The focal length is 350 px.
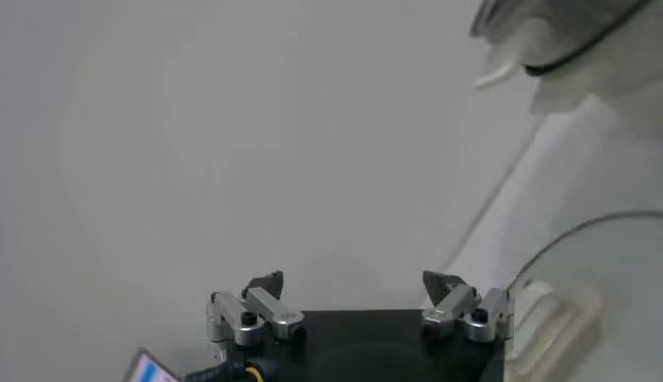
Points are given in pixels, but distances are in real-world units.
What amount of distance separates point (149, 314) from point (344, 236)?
47.5 centimetres

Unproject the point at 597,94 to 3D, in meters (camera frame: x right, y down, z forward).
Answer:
(0.236, -0.085, 0.307)

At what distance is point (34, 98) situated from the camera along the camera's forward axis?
2.261 feet

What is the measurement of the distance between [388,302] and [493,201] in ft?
0.929

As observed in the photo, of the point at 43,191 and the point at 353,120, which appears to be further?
the point at 43,191

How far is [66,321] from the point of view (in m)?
0.790

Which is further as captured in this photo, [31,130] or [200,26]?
[31,130]

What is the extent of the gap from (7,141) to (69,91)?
0.576 feet

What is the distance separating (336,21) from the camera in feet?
2.043

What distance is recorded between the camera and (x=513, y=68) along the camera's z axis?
0.912 ft

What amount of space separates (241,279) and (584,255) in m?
0.597

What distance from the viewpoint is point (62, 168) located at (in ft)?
2.352

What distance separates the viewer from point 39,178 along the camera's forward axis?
28.50 inches

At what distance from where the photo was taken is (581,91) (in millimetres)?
278

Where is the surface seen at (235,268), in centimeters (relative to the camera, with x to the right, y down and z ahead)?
(-20.1, 16.2, 72.7)

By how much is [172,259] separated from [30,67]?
462 millimetres

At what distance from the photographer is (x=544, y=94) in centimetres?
32.1

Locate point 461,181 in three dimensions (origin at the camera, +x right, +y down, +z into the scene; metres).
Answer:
(0.243, -0.018, 0.650)

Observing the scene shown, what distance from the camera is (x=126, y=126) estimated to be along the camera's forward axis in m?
0.691

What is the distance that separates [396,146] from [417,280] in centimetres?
27.0

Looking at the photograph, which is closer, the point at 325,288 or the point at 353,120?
the point at 353,120
